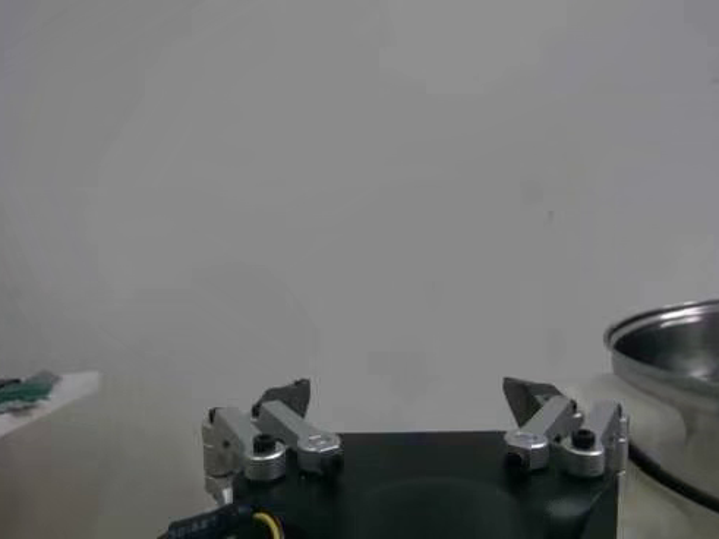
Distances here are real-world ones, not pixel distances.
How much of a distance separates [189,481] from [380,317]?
0.36 meters

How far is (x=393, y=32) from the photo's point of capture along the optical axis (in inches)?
24.47

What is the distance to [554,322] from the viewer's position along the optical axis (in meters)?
0.63

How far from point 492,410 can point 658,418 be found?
0.38 metres

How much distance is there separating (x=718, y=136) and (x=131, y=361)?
84.0cm

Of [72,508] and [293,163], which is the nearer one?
[293,163]

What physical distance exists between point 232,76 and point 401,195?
0.28 meters

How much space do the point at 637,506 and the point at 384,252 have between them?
0.42 meters

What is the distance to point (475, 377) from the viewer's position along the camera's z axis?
2.108 ft

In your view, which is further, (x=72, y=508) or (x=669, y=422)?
(x=72, y=508)

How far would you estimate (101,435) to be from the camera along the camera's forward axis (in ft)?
2.30

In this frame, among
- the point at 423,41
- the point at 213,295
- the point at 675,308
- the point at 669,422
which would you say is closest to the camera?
the point at 669,422

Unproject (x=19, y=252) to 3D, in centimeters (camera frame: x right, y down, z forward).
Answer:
(-47.6, -2.3, 69.4)

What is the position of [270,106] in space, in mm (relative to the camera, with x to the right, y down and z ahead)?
(-118, -216, 644)

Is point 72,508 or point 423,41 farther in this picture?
point 72,508

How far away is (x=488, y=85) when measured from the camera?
61.4 cm

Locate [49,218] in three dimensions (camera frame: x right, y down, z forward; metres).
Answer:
(-0.430, -0.070, 0.686)

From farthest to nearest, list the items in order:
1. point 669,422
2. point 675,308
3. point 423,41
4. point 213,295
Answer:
point 213,295
point 423,41
point 675,308
point 669,422

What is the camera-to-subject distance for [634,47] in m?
0.59

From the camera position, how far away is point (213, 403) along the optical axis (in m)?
0.68

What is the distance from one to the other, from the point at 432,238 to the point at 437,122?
0.493 feet

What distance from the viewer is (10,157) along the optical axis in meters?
0.68

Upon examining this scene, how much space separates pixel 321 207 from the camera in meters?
0.65
